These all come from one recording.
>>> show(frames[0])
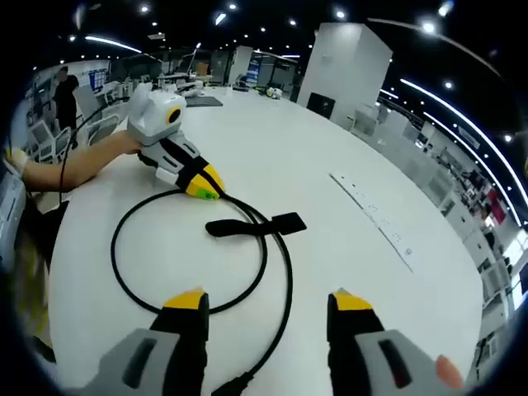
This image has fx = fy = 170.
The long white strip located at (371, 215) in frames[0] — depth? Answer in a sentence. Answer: I'd say 31.3cm.
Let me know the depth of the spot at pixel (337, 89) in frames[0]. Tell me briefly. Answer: Roughly 210.0cm.
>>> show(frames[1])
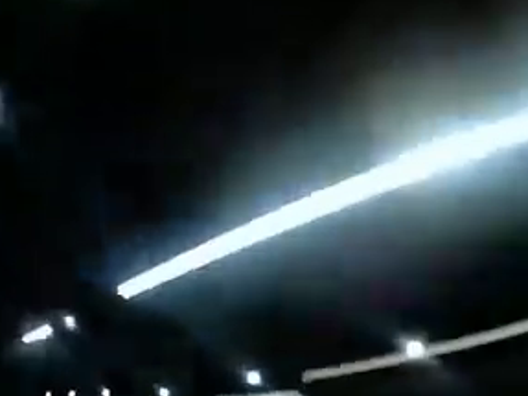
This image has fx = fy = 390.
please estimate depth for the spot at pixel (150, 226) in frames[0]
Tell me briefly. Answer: 18.8cm, roughly.
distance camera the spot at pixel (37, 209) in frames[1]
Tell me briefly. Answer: 303.7cm, roughly.
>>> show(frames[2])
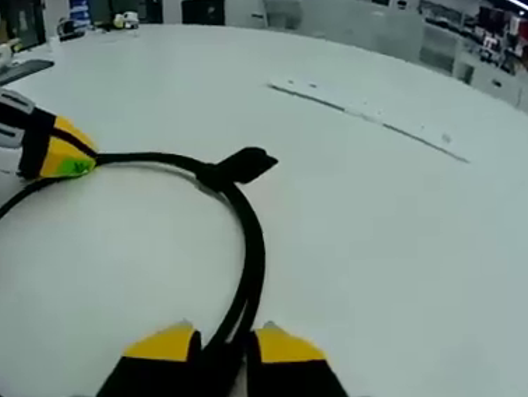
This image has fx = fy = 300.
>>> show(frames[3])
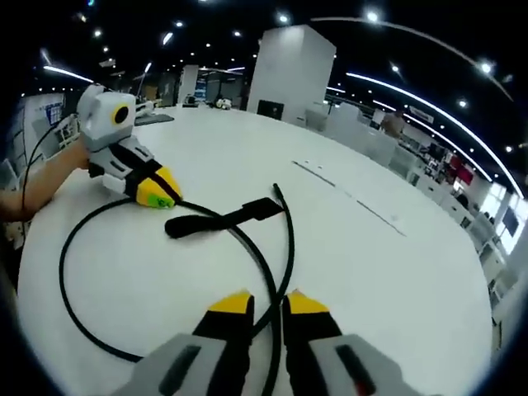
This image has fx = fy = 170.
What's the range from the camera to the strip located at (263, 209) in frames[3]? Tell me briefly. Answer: About 21.6cm from the camera.
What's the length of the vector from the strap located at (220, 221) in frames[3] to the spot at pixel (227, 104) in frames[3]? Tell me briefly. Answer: Estimated: 133.5cm.
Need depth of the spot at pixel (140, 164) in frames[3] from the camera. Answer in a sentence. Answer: It's roughly 17.1cm from the lens.
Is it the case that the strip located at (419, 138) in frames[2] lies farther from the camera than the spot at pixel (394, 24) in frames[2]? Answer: nope
